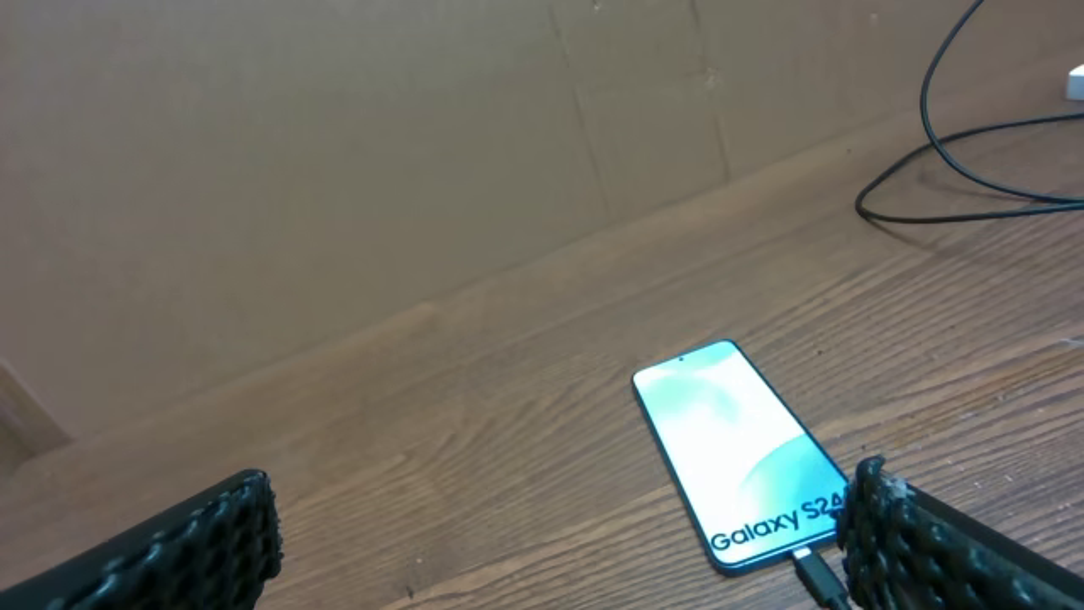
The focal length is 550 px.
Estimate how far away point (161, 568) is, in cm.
6.7
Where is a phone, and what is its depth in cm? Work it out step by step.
Position in the image: (763, 483)
Edges: (676, 481), (802, 425)
Apparent span = √((802 − 676)² + (481 − 425)²) = 138 px
Actual span ≈ 7.5 cm
Distance = focal length × actual span ÷ apparent span = 550 × 7.5 ÷ 138 = 29.9 cm
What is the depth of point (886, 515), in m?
0.082
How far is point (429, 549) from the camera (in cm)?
32.0
